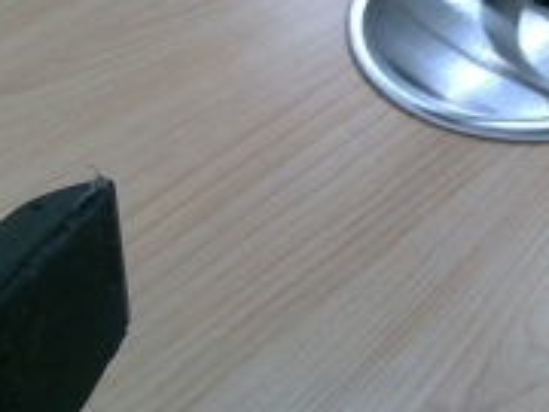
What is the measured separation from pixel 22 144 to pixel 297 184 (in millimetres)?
117

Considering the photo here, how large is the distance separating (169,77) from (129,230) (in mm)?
79

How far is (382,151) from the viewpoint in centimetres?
24.7

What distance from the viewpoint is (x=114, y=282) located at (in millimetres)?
95

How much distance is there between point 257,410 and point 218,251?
0.191 ft

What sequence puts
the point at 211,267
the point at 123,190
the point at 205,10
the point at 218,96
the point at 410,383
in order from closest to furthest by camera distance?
the point at 410,383
the point at 211,267
the point at 123,190
the point at 218,96
the point at 205,10

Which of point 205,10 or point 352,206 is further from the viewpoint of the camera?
point 205,10

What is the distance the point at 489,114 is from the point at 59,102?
18.0cm

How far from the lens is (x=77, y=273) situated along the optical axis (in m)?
0.085

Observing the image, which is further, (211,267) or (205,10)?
(205,10)

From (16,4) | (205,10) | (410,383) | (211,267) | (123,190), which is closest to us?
(410,383)

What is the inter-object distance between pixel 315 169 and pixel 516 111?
0.079 meters

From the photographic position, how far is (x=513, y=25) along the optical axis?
0.269m

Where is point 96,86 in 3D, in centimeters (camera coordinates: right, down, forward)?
(-7.6, -5.2, 29.6)

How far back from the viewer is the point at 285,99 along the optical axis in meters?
0.271

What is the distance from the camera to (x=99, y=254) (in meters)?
0.091

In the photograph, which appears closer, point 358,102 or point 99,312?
point 99,312

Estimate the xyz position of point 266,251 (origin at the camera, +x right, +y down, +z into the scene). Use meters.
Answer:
(-0.002, 0.015, 0.230)

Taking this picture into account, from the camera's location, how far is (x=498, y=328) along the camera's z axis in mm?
198

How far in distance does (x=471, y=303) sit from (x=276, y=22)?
0.533ft

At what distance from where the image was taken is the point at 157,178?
0.258 metres

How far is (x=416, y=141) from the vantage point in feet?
0.809

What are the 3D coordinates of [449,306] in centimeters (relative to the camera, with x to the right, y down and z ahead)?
(5.5, 3.2, 20.5)
